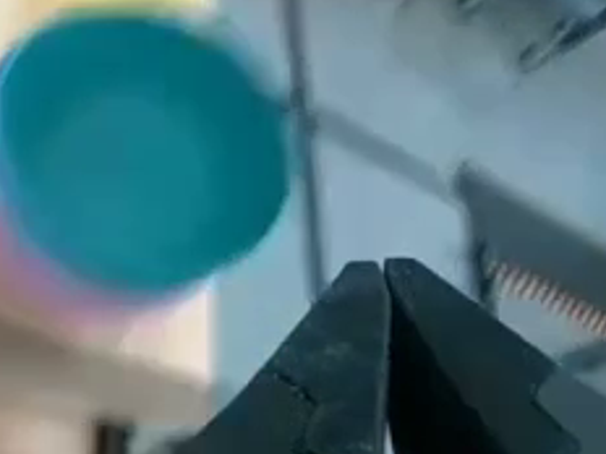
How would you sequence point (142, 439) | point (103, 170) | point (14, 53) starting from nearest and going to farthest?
point (14, 53) → point (103, 170) → point (142, 439)

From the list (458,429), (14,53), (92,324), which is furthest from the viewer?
(92,324)

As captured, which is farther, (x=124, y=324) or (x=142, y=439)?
(x=142, y=439)

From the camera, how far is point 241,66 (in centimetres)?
43.6

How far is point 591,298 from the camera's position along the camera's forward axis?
3.369 meters

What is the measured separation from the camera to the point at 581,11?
13.350ft

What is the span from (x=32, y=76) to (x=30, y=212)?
0.233 feet

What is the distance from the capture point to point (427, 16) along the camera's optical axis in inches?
139.19

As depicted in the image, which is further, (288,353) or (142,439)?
(142,439)

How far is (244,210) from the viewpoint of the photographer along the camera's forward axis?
1.388 ft

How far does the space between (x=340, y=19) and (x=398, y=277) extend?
2994 millimetres

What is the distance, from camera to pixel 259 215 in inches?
16.35

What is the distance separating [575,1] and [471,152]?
52.20 inches

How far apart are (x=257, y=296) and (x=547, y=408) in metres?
2.015

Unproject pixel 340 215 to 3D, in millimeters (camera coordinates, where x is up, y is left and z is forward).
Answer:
(39, -108, 2461)

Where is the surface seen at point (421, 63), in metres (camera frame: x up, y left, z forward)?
(0.648, -0.468, 3.302)

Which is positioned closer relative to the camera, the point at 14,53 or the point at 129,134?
the point at 14,53

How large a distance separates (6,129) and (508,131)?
11.061ft

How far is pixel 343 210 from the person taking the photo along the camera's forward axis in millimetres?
2485

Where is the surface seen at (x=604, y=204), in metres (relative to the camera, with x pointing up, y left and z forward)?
(0.109, -1.397, 3.936)

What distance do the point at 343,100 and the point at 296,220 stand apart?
62.1cm

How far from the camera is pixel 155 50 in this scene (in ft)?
1.410

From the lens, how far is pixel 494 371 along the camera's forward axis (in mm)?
75
